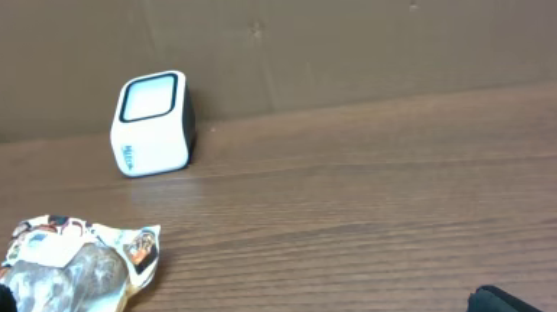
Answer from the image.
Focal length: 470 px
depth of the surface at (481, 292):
9.6 centimeters
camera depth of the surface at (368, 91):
62.2 centimeters
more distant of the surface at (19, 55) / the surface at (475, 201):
The surface at (19, 55)
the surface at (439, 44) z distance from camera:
57.6 centimeters
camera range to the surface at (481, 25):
55.8 centimeters
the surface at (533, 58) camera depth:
56.7 centimeters
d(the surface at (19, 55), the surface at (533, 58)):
71.5 centimeters
